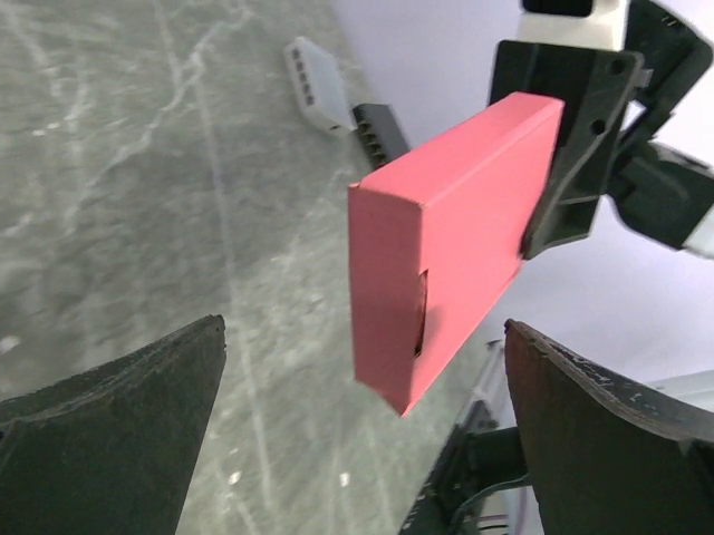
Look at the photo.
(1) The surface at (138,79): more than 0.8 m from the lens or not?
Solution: No.
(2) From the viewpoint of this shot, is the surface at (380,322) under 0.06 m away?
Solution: No.
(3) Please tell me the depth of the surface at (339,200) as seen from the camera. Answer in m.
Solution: 0.530 m.
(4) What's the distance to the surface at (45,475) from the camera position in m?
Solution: 0.073 m.
